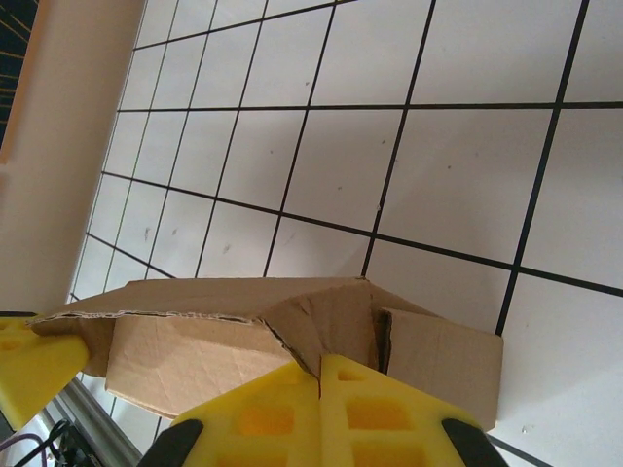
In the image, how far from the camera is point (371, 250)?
0.290 metres

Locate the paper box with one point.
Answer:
[195, 346]

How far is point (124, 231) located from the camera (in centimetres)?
53.2

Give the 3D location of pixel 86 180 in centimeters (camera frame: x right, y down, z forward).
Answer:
(-38.8, -9.9, 65.8)

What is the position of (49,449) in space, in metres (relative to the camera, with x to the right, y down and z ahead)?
(-0.373, 0.303, 0.543)

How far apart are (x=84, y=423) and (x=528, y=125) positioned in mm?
611

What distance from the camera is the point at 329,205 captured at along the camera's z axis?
320mm

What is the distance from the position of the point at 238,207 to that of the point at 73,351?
230 mm

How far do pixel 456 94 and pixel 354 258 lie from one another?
13.7 cm

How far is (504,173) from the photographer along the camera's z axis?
0.786ft

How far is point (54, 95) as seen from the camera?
0.614 metres

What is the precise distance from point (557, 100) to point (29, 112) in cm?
70.3

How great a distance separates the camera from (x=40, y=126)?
0.610 m

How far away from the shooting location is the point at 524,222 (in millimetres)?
229

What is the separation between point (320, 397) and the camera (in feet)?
0.230

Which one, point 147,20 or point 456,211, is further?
point 147,20

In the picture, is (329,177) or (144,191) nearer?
(329,177)

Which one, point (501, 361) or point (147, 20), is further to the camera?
point (147, 20)
